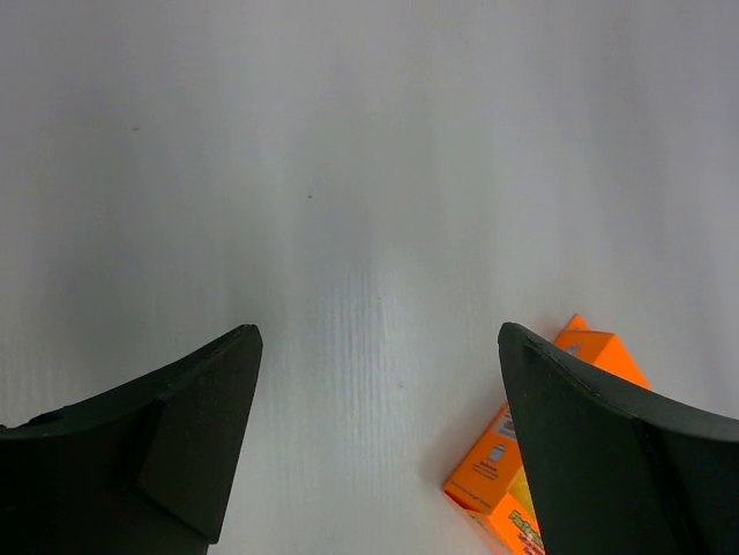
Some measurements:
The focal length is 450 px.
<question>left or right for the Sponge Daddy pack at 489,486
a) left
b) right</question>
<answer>b</answer>
